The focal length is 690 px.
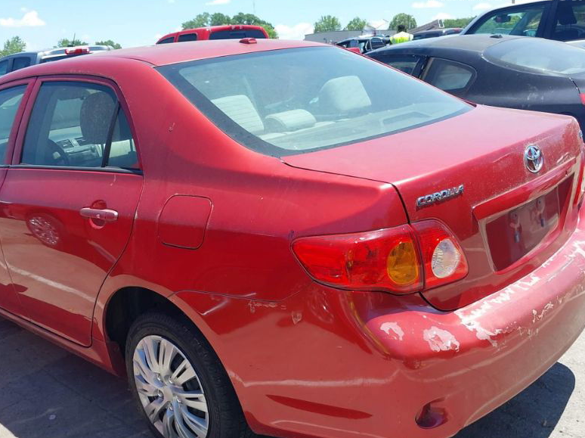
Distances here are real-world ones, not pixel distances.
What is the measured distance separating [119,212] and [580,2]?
6.58 meters

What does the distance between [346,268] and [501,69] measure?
12.3 ft

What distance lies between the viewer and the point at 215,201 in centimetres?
243

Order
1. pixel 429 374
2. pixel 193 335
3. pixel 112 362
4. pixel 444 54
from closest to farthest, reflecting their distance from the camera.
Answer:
pixel 429 374
pixel 193 335
pixel 112 362
pixel 444 54

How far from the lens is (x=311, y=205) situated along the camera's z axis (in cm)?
220

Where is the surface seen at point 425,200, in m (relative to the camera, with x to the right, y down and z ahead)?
(0.41, -0.06, 2.17)

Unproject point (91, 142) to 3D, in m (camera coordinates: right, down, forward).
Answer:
(-0.90, -0.34, 3.10)

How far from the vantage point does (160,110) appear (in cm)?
276

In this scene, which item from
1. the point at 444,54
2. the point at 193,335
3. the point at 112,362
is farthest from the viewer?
the point at 444,54

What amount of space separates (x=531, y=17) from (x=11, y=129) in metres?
6.44

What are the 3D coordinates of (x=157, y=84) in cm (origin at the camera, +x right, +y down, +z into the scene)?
(-56, -55, 285)

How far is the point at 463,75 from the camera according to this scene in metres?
5.53

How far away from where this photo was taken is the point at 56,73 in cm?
342

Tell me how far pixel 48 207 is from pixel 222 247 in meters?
1.18

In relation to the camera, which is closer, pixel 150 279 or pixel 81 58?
pixel 150 279

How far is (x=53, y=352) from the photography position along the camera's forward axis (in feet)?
13.4

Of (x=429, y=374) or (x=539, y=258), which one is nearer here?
(x=429, y=374)

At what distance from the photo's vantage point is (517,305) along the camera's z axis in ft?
7.72

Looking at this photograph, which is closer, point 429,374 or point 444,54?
point 429,374

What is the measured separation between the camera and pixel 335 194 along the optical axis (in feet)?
7.13

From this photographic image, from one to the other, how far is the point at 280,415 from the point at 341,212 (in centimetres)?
76

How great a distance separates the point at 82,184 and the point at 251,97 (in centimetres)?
83

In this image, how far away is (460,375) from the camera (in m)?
2.15
